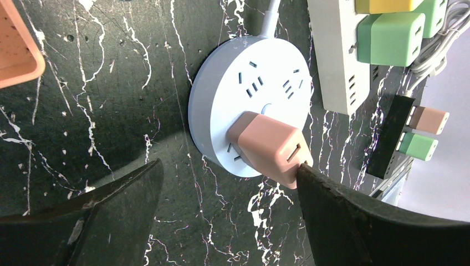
Query: How far forward must the end effector still travel before its fingertips come level with the plug located at (428, 118)?
[A] 47 mm [B] 99 mm [C] 208 mm [D] 438 mm
Result: [C]
Query: Does the ray from the fingers go within 50 mm of the socket located at (335, 19)?
[A] No [B] Yes
Result: [A]
Query: Still short of the socket located at (335, 19) after the jaws advance 70 mm straight ahead?
[A] No [B] Yes
Result: [B]
Query: If I wanted my jaws lined up with the plug located at (428, 118), how far would I slide sideways?
[A] right: 351 mm [B] left: 351 mm
Result: [A]
